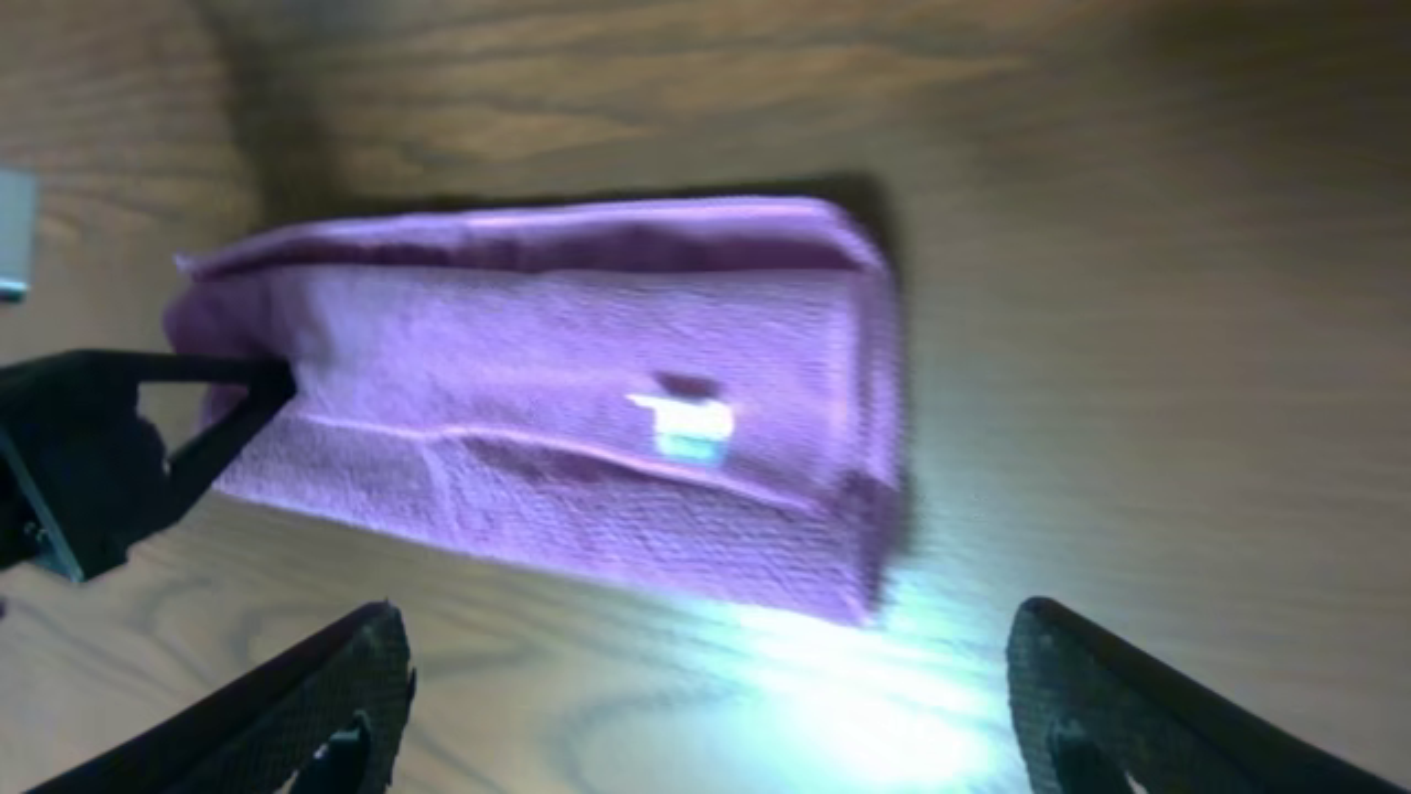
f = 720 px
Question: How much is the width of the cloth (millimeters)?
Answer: 122 mm

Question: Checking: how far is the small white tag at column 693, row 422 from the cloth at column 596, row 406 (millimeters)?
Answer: 35 mm

